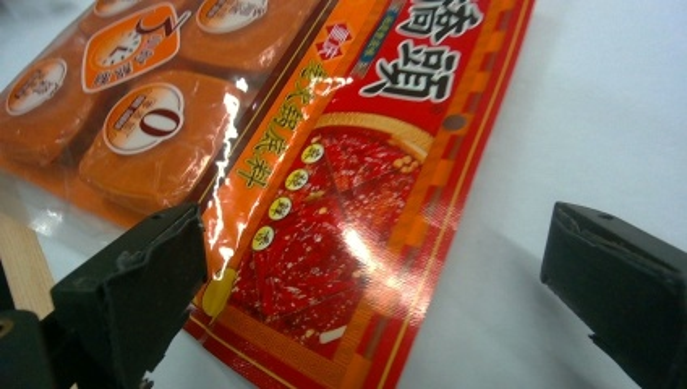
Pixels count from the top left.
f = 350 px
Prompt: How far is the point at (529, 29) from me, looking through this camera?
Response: 15.1 centimetres

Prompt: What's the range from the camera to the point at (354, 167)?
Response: 12.0 centimetres

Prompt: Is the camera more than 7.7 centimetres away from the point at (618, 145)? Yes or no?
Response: yes

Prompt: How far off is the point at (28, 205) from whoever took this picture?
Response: 16.3 centimetres

